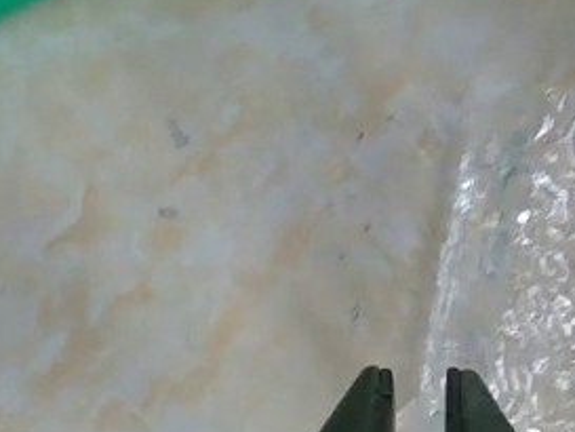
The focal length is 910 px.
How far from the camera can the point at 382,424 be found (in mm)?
119

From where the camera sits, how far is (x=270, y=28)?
0.298 metres

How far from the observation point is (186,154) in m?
0.302

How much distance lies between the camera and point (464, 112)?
29.2cm

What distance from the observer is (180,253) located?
0.992 feet

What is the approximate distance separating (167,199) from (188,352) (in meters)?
0.050

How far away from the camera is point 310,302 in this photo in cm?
29.9

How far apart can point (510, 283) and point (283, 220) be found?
0.253ft

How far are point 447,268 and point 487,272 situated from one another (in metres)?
0.013

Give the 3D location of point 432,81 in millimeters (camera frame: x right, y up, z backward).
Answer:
(47, 43, -293)

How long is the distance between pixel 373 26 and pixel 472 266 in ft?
0.274

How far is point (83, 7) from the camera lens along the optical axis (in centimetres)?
30.3

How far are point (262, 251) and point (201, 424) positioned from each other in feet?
0.199

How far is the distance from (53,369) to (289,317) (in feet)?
0.259

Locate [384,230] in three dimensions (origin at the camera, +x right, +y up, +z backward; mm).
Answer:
(32, -5, -296)

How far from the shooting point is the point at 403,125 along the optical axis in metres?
0.294

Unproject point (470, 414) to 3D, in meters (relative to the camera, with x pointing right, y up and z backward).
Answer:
(0.024, -0.026, -0.115)

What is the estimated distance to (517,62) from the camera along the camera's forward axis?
29.0cm
